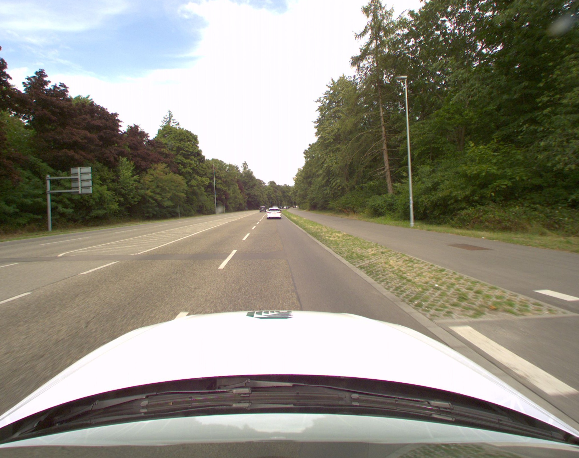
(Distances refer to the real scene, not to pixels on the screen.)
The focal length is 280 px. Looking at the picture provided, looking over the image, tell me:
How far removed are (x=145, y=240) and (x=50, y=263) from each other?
18.2 ft

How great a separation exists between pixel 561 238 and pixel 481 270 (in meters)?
5.19

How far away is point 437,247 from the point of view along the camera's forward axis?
9.58m

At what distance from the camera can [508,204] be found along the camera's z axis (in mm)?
13331

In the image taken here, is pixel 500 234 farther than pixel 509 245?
Yes

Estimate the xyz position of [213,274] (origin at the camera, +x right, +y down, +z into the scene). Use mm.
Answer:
(-1813, 1028, 6444)

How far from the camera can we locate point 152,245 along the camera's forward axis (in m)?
11.4

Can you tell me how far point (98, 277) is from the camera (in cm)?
609

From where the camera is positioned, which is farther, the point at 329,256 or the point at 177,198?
the point at 177,198

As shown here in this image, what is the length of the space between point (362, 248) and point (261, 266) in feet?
14.1

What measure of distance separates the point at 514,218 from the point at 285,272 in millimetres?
10246

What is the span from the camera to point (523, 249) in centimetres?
862

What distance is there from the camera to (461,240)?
421 inches

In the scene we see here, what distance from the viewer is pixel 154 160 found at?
3887 cm

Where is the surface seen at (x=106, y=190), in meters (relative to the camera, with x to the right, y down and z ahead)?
(-21.09, -4.31, 29.86)

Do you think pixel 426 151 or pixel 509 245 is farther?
pixel 426 151

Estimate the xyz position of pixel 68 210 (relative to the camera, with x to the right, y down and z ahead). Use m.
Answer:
(-19.96, -1.64, 23.24)

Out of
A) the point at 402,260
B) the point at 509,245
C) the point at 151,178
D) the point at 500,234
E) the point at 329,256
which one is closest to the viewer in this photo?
the point at 402,260

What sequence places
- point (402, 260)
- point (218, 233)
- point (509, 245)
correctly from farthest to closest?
1. point (218, 233)
2. point (509, 245)
3. point (402, 260)

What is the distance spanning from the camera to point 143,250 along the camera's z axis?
32.8 feet

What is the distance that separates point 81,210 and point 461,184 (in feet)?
106

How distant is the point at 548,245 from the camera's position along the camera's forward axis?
8779mm

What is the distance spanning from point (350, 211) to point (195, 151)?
1399 inches
